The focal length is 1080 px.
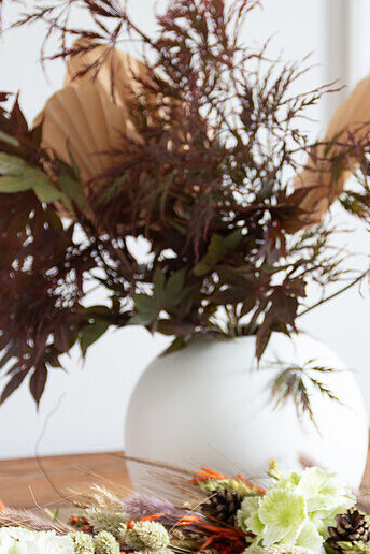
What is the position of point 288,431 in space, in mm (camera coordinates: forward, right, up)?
(951, 92, -137)

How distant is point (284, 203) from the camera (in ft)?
3.07

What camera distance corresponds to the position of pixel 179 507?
81 cm

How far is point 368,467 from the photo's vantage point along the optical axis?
1311mm

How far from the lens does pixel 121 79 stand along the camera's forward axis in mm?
986

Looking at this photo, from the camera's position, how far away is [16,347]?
37.7 inches

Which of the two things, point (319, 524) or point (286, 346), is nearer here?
point (319, 524)

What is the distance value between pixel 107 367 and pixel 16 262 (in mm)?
805

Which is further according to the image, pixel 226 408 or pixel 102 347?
pixel 102 347

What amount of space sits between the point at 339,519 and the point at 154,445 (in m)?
0.27

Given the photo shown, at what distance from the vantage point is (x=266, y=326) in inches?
35.9

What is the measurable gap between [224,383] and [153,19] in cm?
88

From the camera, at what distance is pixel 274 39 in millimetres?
1715

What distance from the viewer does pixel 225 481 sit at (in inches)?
31.9

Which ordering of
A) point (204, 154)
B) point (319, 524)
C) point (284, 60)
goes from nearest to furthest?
point (319, 524)
point (204, 154)
point (284, 60)

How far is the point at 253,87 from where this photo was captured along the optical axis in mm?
940

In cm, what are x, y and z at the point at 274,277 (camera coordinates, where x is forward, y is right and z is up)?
(104, 9, 0)

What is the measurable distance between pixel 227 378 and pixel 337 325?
91 centimetres

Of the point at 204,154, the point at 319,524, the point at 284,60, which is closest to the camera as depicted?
the point at 319,524

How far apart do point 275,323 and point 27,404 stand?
0.86m

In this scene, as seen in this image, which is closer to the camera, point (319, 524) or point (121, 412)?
point (319, 524)

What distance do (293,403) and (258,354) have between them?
0.19ft

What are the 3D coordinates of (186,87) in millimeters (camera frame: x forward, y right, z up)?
(911, 2, 157)
